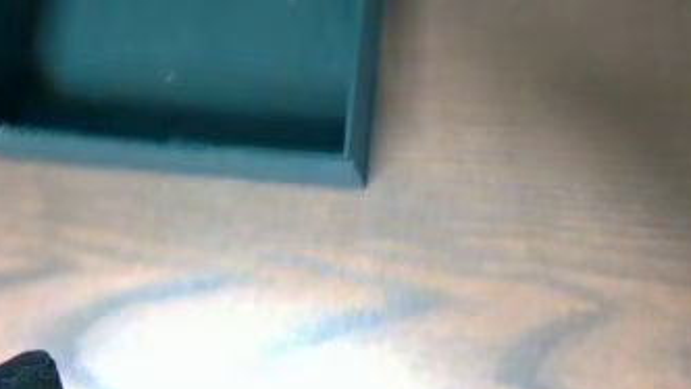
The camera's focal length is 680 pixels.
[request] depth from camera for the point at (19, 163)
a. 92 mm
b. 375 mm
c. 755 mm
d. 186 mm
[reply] b. 375 mm
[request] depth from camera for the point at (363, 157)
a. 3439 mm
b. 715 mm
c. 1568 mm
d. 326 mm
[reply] d. 326 mm
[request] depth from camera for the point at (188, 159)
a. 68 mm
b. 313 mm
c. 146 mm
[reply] b. 313 mm
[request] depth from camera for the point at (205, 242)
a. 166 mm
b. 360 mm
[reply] b. 360 mm
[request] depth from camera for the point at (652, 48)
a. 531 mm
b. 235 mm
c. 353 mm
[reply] c. 353 mm
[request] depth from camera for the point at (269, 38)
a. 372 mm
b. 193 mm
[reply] a. 372 mm
